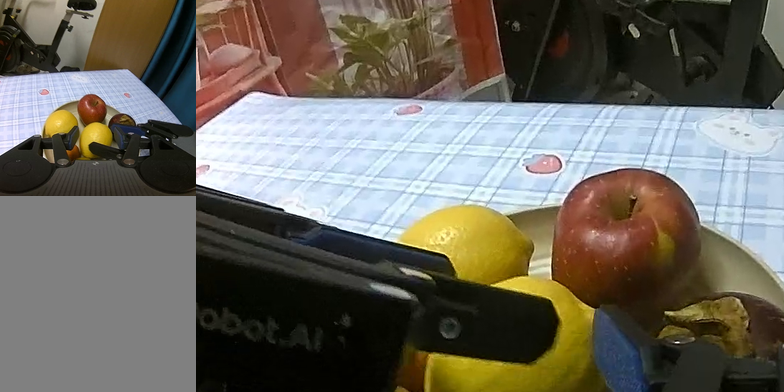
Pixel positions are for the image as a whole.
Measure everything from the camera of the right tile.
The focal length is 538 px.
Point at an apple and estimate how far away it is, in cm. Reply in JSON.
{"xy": [625, 246], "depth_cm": 18.3}
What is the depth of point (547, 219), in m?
0.26
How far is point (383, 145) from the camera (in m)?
0.42
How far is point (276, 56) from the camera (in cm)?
94.5
